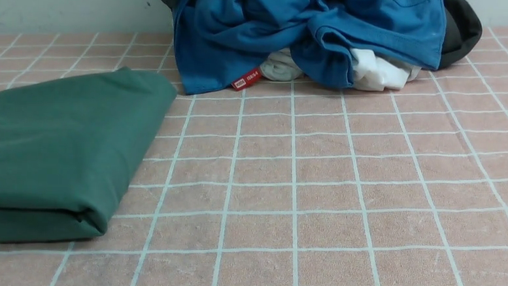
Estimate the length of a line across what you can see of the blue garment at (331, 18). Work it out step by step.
True size ≈ 27.0 cm
Endpoints: (174, 25), (445, 14)
Size in the image = √((445 − 174)² + (25 − 14)²) = 271 px
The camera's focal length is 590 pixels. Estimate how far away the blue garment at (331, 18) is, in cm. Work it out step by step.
Distance from the camera = focal length × true size ÷ size in the image = 590 × 27.0 ÷ 271 = 58.8 cm
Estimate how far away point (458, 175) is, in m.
0.461
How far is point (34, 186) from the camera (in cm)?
39.3
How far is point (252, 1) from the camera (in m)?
0.559
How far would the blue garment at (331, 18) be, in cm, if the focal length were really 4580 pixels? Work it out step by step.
Distance from the camera = focal length × true size ÷ size in the image = 4580 × 27.0 ÷ 271 = 456.3 cm
